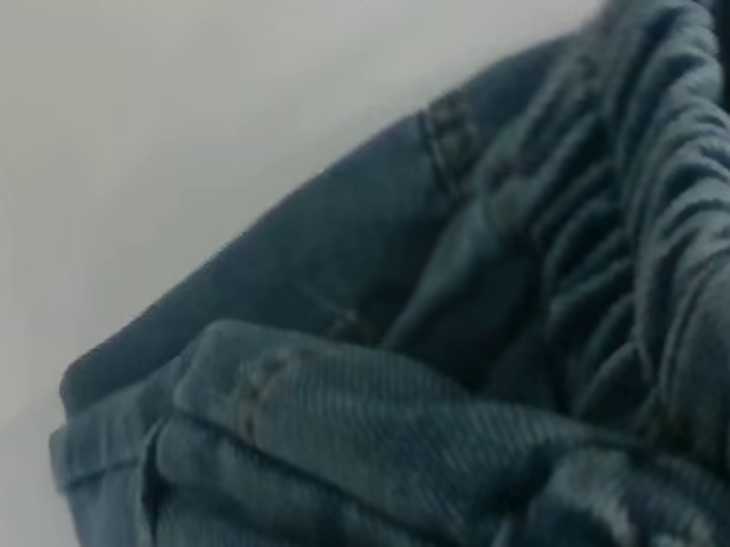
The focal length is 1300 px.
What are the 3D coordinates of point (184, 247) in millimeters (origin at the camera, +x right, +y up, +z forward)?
(-50, 7, 364)

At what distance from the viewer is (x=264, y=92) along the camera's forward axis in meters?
0.377

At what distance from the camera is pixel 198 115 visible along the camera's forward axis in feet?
1.225

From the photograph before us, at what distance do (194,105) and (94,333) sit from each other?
0.232 feet

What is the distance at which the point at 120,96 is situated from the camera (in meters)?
0.372

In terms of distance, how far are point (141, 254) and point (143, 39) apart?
62mm

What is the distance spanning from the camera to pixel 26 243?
361 mm

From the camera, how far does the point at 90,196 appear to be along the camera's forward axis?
36.6 centimetres

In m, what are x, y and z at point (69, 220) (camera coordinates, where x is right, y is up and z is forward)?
(-0.081, 0.014, 0.364)

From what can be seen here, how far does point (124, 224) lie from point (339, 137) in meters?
0.065

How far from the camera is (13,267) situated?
1.180 feet

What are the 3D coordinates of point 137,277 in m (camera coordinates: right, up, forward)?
(-0.063, -0.001, 0.361)

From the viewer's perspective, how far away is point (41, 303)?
0.358m

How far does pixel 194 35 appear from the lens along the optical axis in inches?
14.87

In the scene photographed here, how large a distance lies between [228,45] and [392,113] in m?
0.050

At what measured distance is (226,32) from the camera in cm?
37.9
